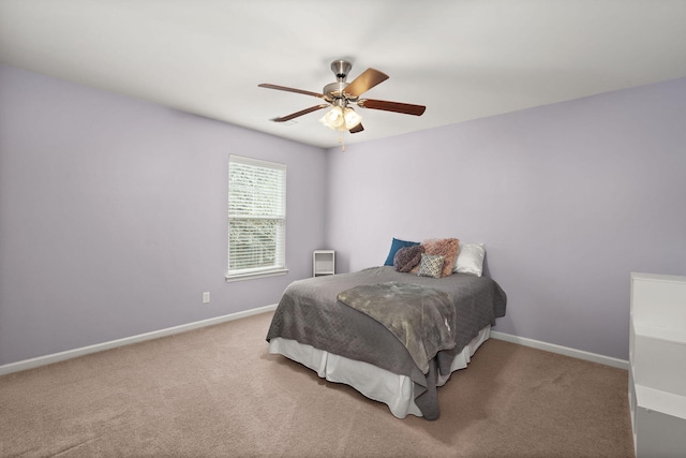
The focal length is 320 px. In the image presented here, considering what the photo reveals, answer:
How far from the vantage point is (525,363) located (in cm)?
290

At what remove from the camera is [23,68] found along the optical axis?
2576 millimetres

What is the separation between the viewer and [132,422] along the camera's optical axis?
1975mm

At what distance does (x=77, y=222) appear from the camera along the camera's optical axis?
9.45ft

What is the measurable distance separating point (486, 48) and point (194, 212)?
330 cm

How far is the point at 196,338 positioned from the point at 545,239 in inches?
150

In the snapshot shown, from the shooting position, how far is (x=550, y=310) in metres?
3.19

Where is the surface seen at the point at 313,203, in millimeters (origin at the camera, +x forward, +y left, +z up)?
(5078, 474, 414)

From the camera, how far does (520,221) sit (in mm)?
3375

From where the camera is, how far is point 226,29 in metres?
2.03

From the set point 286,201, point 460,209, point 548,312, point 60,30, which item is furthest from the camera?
point 286,201

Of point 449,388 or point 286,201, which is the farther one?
point 286,201

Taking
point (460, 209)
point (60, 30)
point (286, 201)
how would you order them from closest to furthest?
point (60, 30), point (460, 209), point (286, 201)

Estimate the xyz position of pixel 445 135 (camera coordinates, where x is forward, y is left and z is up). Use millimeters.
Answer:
(3918, -1271, 1158)

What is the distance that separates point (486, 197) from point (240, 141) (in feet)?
10.2

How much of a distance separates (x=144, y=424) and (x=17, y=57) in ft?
9.33

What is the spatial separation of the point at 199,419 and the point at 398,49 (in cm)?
281

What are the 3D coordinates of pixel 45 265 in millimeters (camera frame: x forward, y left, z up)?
(2729, 2571, -315)

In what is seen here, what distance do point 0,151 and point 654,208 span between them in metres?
5.39

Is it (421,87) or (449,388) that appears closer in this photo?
(449,388)

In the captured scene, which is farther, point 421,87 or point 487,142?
point 487,142

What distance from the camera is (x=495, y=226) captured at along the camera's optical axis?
354cm

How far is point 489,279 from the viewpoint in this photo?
134 inches
